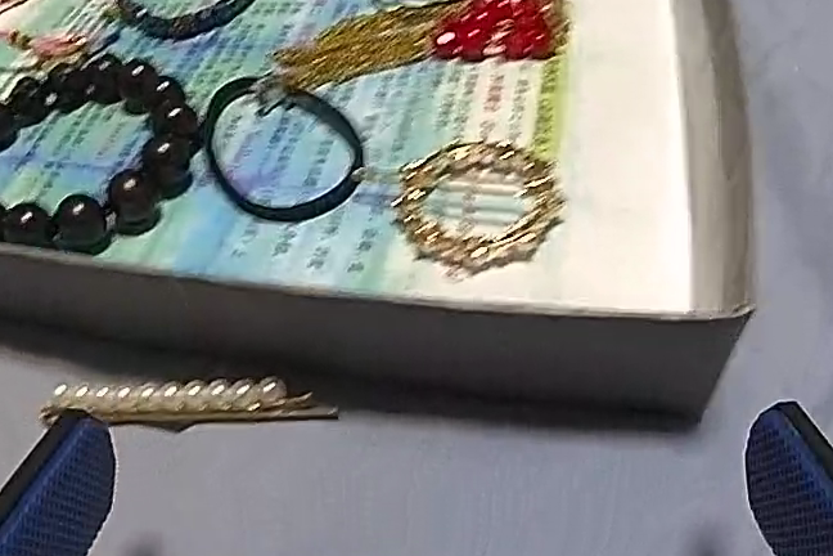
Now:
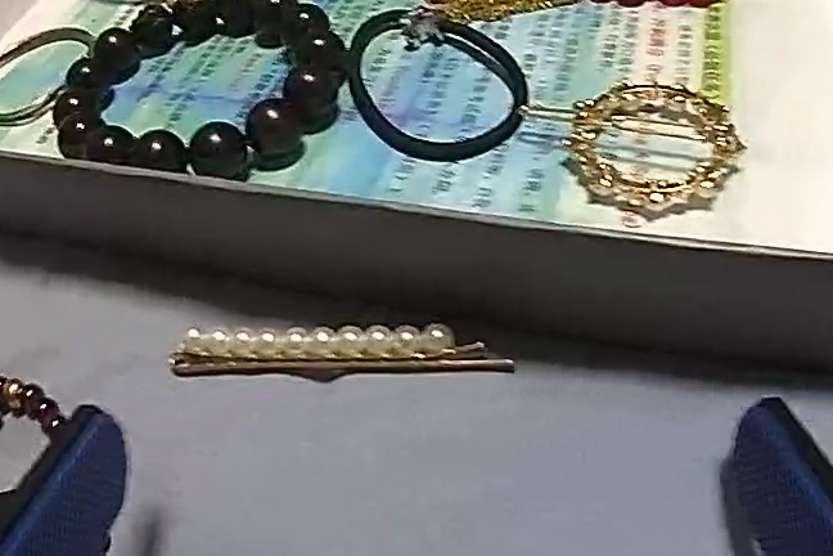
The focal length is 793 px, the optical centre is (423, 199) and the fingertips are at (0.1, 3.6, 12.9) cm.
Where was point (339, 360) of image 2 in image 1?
[185, 412]
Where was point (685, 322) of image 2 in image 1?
[492, 373]
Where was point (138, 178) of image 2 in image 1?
[6, 254]
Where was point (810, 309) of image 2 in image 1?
[610, 358]
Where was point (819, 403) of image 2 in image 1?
[630, 441]
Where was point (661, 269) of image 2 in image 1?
[466, 328]
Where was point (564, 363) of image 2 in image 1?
[386, 411]
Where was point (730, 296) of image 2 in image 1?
[535, 349]
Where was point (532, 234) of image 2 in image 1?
[348, 302]
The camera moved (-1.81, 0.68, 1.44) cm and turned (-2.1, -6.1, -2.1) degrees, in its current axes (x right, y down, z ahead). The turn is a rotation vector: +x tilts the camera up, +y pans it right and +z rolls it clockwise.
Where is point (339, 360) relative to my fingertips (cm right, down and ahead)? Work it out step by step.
Match in image 1: (185, 412)
Lens distortion: too large to triangulate
Depth ~ 14.8 cm
Right of the camera = (x - centre x) * depth / focal length = (339 - 423) * 14.8 / 793 = -1.6 cm
Down from the camera = (y - centre y) * depth / focal length = (360 - 199) * 14.8 / 793 = 3.0 cm
From the fingertips = (right, down, depth) - fingertips = (-1.6, 3.0, 14.8) - (0.1, 3.6, 12.9) = (-1.7, -0.6, 1.9) cm
Between the fingers? no
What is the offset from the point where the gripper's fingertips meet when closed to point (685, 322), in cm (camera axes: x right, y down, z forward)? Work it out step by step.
Match in image 1: (492, 373)
Lens distortion: too large to triangulate
Depth ~ 13.1 cm
Right of the camera ~ 4.6 cm
Down from the camera ~ 2.1 cm
From the fingertips = (right, down, depth) - fingertips = (4.6, 2.1, 13.1) - (0.1, 3.6, 12.9) = (4.5, -1.5, 0.2) cm
Between the fingers? maybe
